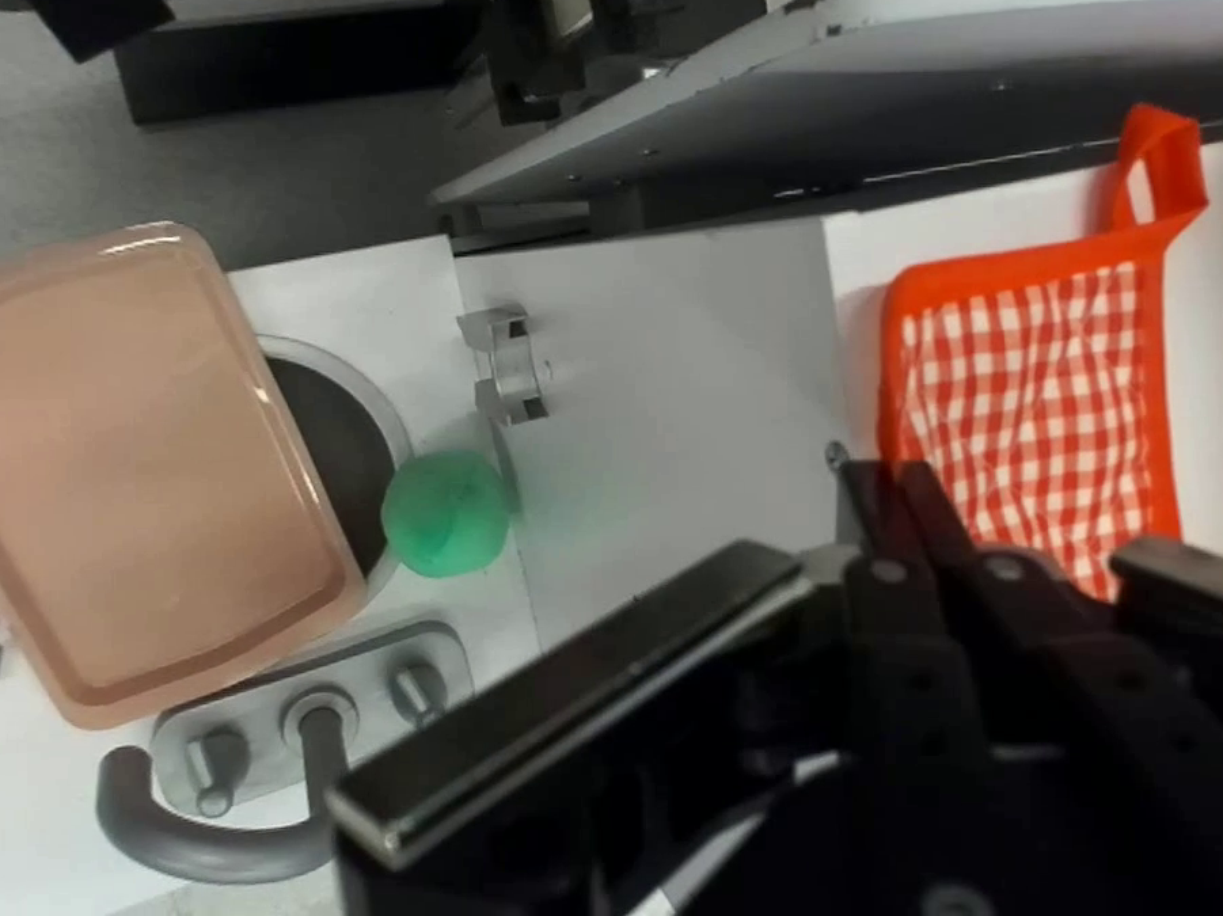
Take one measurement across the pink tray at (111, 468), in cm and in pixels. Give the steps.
Physical size ~ 22.2 cm
Edges: (12, 260), (224, 685)
Apparent size = sqrt((224 - 12)**2 + (685 - 260)**2) = 475 px
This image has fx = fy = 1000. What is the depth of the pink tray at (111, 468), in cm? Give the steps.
Depth = focal length * physical size / apparent size = 1000 * 22.2 / 475 = 46.7 cm
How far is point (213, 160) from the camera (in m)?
0.86
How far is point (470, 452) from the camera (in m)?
0.52
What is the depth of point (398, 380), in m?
0.52
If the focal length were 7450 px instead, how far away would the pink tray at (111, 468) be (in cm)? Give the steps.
Depth = focal length * physical size / apparent size = 7450 * 22.2 / 475 = 348.2 cm
